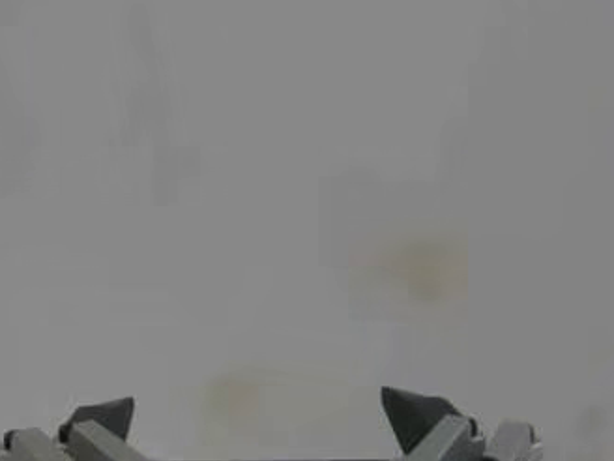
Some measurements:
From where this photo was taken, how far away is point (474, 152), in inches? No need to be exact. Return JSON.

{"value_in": 26}

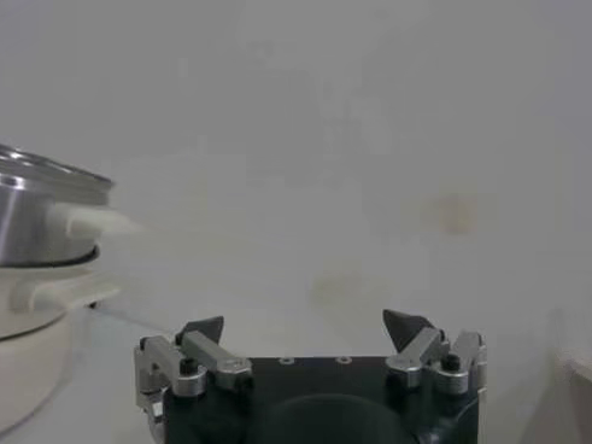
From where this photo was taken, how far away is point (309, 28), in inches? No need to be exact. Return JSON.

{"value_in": 25}

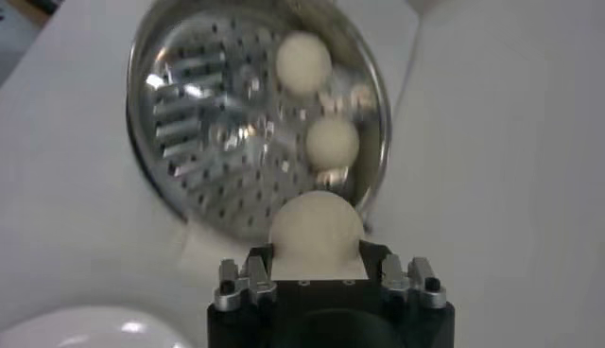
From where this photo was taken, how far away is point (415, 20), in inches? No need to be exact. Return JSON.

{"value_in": 30}

